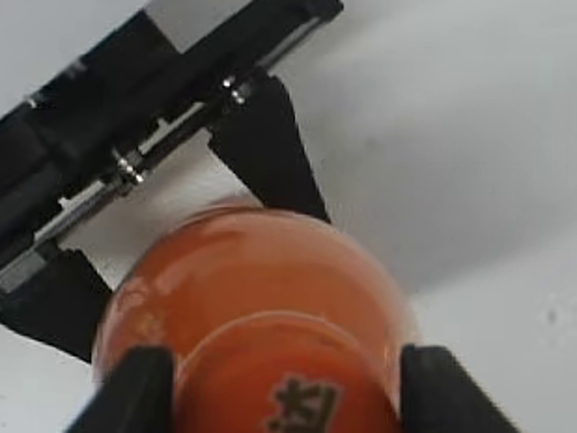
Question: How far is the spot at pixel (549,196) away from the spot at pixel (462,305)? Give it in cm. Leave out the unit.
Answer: 5.2

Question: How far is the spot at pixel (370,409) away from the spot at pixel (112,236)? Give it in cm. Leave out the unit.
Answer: 23.6

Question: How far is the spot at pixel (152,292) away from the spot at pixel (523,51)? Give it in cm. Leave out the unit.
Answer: 23.1

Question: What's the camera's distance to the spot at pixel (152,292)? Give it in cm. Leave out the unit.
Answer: 14.9

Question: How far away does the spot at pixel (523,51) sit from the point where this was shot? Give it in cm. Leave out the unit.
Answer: 33.9

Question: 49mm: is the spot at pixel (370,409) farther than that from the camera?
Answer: yes

